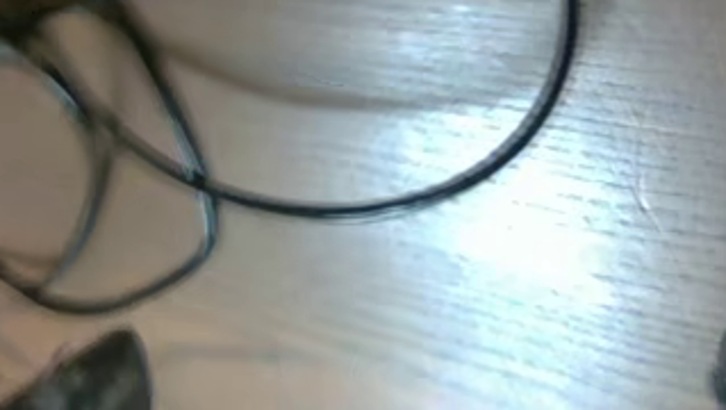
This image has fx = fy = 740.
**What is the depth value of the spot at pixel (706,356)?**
About 22.7 centimeters.

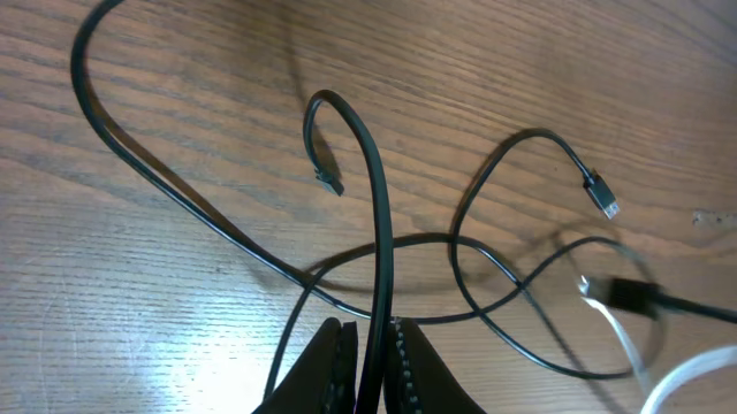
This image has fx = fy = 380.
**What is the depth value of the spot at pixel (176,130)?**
About 19.8 centimeters.

